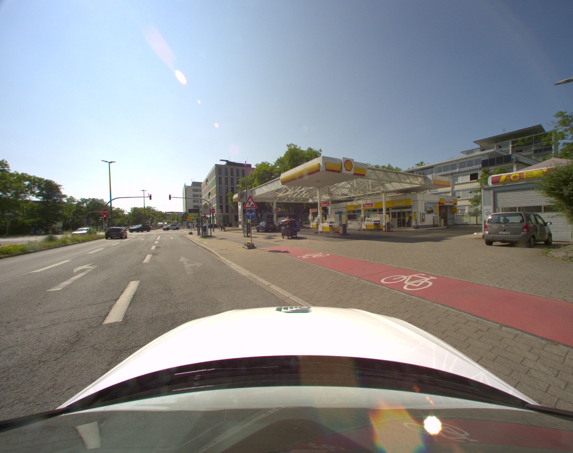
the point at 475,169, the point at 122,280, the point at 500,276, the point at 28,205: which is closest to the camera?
the point at 500,276

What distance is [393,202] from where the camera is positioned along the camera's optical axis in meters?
28.3

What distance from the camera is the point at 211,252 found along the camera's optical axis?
12.1 meters

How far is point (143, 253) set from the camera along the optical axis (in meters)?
12.6

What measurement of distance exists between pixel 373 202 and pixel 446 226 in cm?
949

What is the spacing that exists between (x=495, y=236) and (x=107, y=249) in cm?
2306

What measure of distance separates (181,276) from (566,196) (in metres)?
12.6

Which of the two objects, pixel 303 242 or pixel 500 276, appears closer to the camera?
pixel 500 276

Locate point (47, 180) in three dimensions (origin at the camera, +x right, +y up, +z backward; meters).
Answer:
(-63.07, 11.42, -55.60)

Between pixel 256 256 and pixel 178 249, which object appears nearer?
pixel 256 256

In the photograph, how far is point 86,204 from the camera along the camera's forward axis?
7758 centimetres

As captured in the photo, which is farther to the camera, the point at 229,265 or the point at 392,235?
the point at 392,235

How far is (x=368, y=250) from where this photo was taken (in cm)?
938

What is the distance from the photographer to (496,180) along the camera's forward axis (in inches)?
634

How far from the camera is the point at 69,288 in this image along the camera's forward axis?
17.5 ft

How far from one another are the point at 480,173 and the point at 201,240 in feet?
142

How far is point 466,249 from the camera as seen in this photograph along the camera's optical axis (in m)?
9.00

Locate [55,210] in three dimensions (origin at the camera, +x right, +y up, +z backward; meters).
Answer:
(-62.73, 3.79, -57.24)

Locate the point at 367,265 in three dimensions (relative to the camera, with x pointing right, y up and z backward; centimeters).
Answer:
(241, -126, -670)

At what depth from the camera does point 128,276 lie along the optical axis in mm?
6595

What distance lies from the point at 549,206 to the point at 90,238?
116 feet

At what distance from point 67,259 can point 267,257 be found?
9774mm

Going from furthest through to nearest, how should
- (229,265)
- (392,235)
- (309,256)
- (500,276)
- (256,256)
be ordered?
(392,235) → (256,256) → (309,256) → (229,265) → (500,276)
